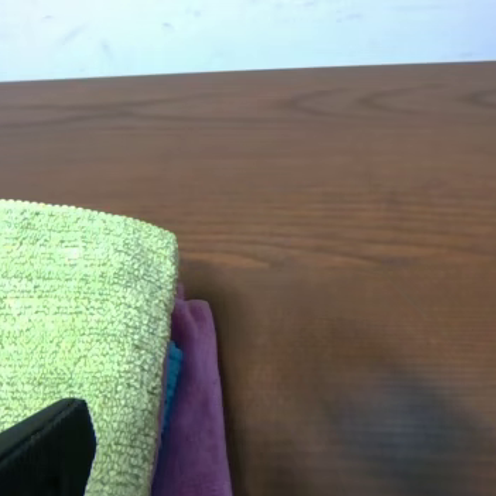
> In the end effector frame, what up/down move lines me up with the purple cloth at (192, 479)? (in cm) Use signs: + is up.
-10.4
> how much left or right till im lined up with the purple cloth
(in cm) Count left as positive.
+4.4
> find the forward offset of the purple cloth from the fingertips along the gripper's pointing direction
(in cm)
6.6
